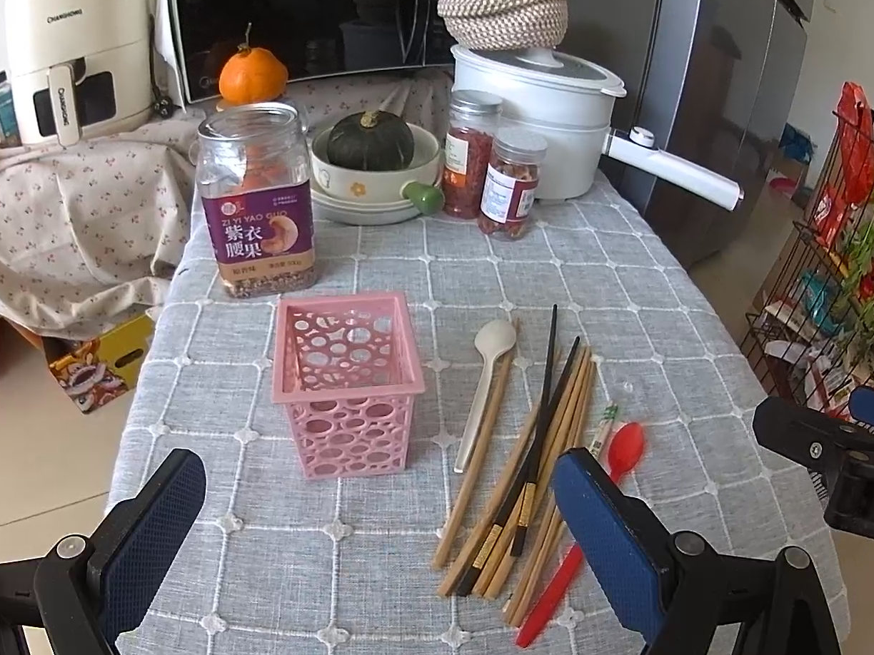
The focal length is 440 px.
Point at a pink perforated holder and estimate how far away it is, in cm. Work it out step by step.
Pixel: (345, 367)
Opposite edges: (341, 296), (354, 475)
Apparent size = sqrt((354 - 341)^2 + (475 - 296)^2) = 179 px
Physical size: about 11.8 cm
Depth = focal length * physical size / apparent size = 440 * 11.8 / 179 = 29.0 cm
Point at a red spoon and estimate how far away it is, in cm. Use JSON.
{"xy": [627, 447], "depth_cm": 28.8}
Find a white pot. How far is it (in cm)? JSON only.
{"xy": [563, 96], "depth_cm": 42.5}
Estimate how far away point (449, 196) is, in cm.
50.6
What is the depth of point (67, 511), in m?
0.53
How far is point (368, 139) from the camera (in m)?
0.45
